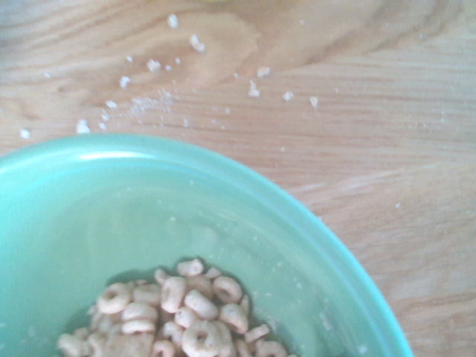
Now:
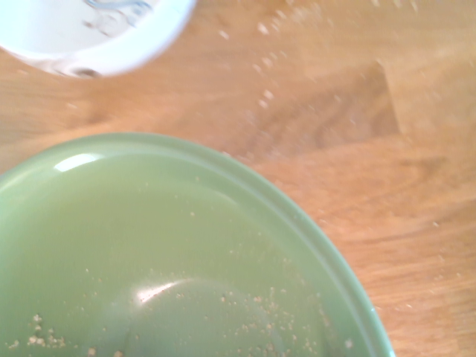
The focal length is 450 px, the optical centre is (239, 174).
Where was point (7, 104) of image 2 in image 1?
out of view
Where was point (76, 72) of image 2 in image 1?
out of view
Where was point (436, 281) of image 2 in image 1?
out of view
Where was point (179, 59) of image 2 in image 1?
out of view
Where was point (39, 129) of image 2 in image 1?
out of view
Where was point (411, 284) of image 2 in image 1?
out of view
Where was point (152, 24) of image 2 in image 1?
out of view
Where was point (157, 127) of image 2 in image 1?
out of view
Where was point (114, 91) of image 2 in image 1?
out of view
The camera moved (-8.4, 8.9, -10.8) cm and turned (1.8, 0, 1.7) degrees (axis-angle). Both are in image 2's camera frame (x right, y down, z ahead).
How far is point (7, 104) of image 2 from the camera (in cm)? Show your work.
Same point in image 1: out of view, so can't triangulate
Depth by eye ≈ 31.9 cm
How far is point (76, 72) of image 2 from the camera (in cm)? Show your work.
Same point in image 1: out of view, so can't triangulate
Depth by eye ≈ 26.9 cm
